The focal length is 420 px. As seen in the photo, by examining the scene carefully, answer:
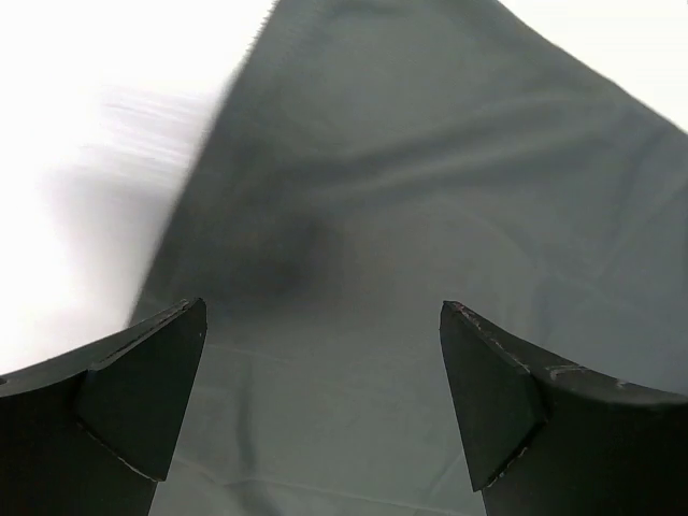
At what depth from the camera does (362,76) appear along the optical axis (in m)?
0.201

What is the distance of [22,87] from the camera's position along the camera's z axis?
0.589ft

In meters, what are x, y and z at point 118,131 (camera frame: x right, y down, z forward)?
(-0.100, -0.060, 0.193)

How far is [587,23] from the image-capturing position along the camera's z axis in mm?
208

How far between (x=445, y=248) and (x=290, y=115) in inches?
4.61

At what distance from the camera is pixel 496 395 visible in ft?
0.316

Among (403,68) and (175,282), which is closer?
(403,68)

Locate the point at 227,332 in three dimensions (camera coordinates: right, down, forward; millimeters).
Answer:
(-64, 42, 250)

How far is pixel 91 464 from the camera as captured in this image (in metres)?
0.083

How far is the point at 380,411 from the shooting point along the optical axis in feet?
0.984

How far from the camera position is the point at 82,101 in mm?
185

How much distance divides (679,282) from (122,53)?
372 millimetres

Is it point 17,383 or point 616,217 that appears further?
point 616,217

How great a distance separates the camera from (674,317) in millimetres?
311

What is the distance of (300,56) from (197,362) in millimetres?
141

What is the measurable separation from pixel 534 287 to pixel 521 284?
11mm

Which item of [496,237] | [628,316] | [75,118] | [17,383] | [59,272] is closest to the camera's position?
[17,383]

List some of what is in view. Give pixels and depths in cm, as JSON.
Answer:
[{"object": "grey cloth", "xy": [431, 194], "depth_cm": 23.4}]
